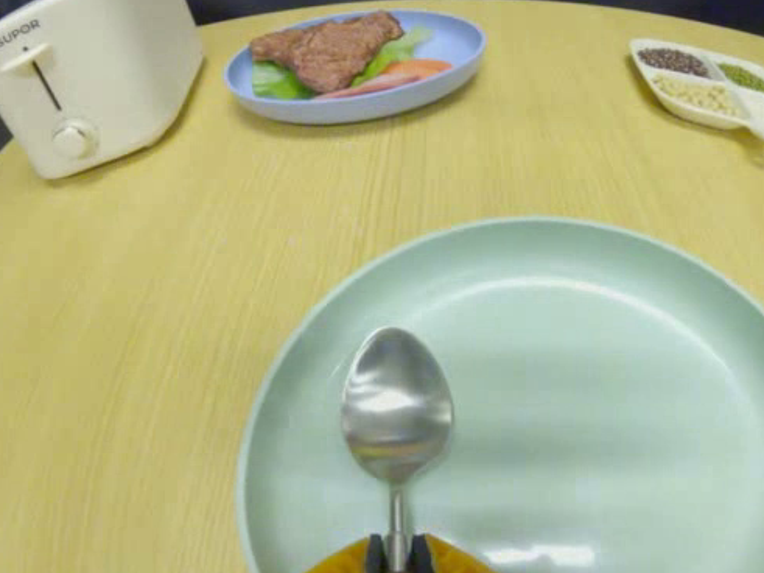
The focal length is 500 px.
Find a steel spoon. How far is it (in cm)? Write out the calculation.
Pixel: (396, 408)
Edge pixels: (353, 457), (454, 416)
Span in the image = sqrt((454 - 353)^2 + (457 - 416)^2) = 109 px
Physical span: about 3.6 cm
Distance from the camera = focal length * physical span / span in the image = 500 * 3.6 / 109 = 16.5 cm
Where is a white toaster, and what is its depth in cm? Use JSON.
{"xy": [86, 61], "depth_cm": 21.6}
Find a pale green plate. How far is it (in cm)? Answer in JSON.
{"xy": [649, 442], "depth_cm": 16.5}
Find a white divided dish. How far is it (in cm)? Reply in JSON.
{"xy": [727, 87], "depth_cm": 30.3}
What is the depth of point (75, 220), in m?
0.273
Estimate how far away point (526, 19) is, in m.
0.437
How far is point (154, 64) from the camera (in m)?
0.261
